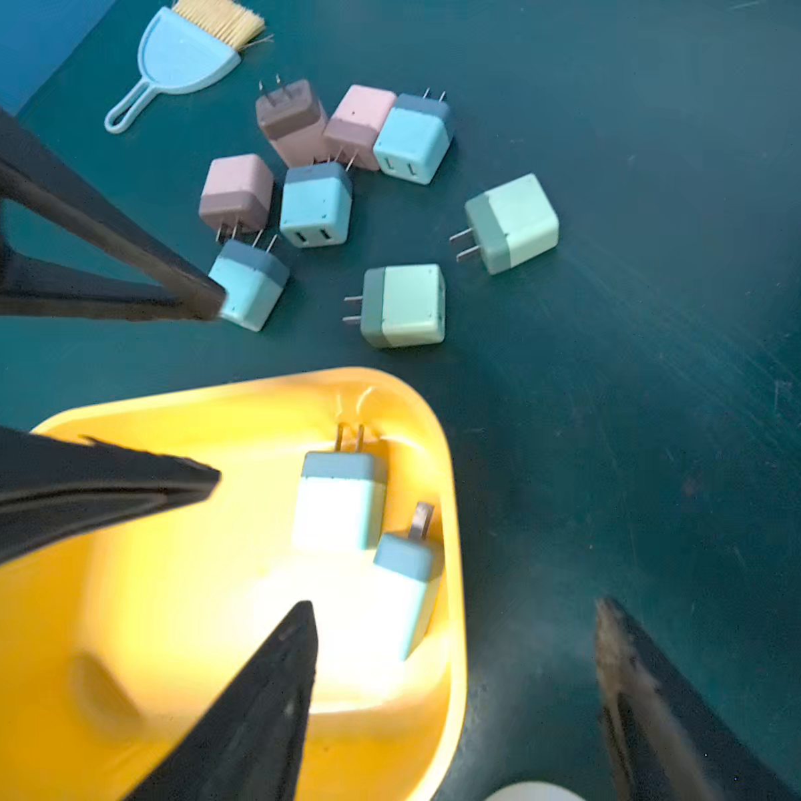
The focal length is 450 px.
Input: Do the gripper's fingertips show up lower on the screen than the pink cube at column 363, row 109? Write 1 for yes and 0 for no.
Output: 1
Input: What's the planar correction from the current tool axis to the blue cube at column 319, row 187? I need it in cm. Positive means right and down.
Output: [-8.7, -6.2]
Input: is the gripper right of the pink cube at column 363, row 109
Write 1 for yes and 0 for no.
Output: 1
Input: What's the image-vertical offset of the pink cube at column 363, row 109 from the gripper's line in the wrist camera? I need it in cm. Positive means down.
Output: -10.6
